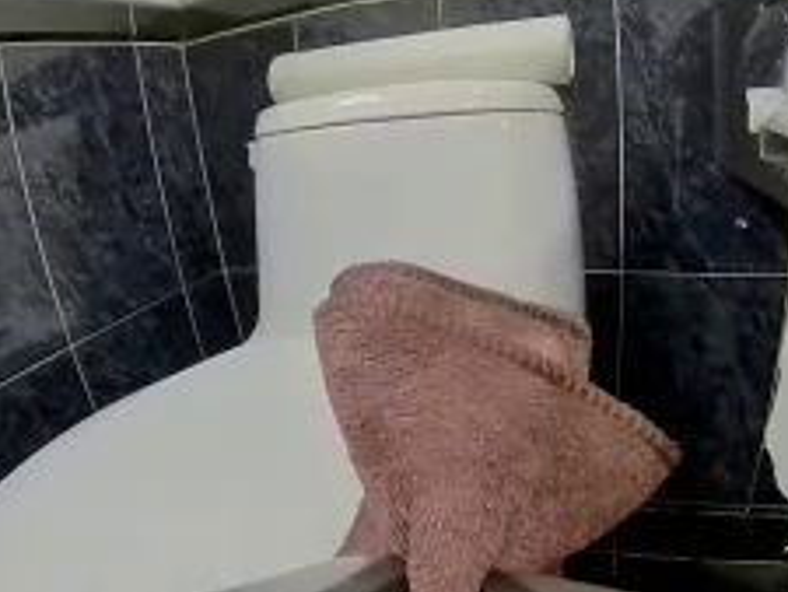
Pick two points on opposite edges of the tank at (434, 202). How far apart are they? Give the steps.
Real size ≈ 37.3 cm
Endpoints: (262, 216), (573, 192)
Size in pixels = √((573 - 262)² + (216 - 192)²) = 312 px
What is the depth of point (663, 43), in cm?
59.4
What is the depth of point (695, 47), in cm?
58.3
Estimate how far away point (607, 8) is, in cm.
59.8
